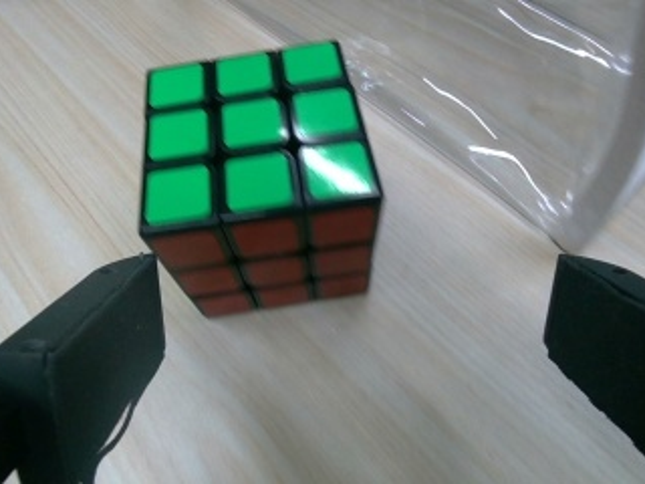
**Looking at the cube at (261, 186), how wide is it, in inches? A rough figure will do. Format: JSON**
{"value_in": 2}

